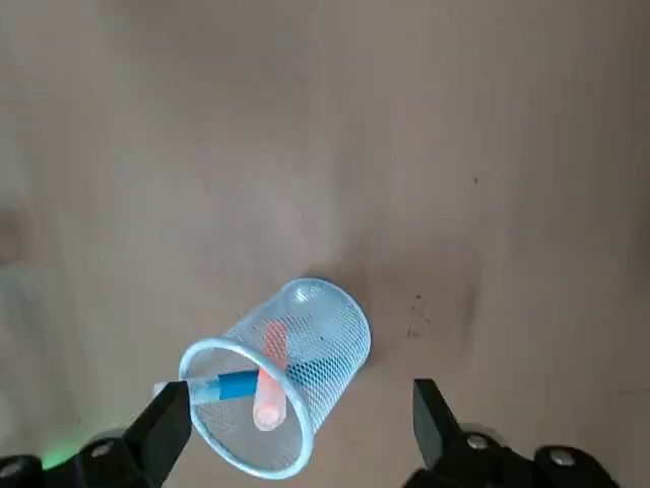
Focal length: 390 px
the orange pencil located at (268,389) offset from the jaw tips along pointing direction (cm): 3.8
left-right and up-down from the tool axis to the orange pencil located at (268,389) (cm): left by 2.0, down by 2.2
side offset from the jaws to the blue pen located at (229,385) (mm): left by 49
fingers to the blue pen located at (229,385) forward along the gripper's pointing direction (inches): 2.9
